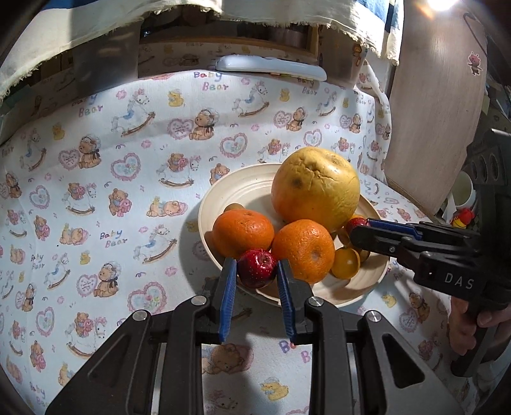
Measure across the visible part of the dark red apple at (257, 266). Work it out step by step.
Actual span ~ 2.6 cm
Edges: (257, 249), (257, 288)
Span in the image = 288 - 249 = 39 px
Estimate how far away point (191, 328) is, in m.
0.062
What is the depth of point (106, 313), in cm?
11.3
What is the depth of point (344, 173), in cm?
15.5
